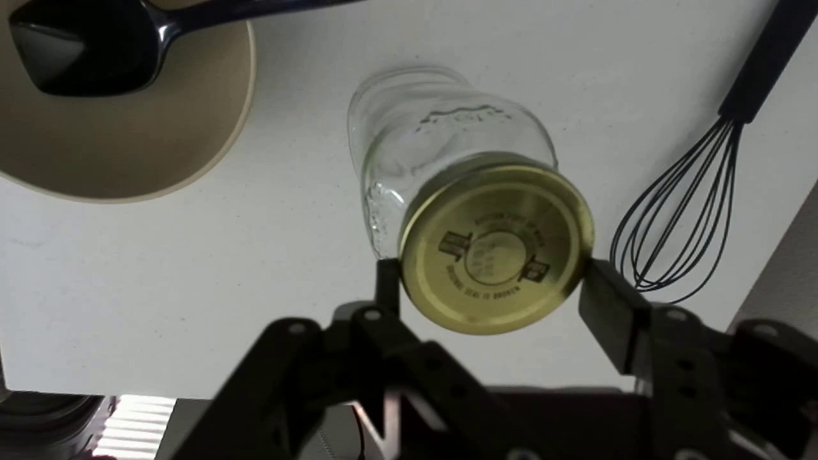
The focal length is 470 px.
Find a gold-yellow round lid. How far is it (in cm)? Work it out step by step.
Pixel: (498, 224)
Endpoints: (402, 267), (592, 221)
Span in pixels = √((592 - 402)² + (267 - 221)²) = 195 px
Actual span ≈ 6.6 cm
Distance = focal length × actual span / span in pixels = 470 × 6.6 / 195 = 15.9 cm
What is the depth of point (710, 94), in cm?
32.7
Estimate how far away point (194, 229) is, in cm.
31.6
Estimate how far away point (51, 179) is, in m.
0.227
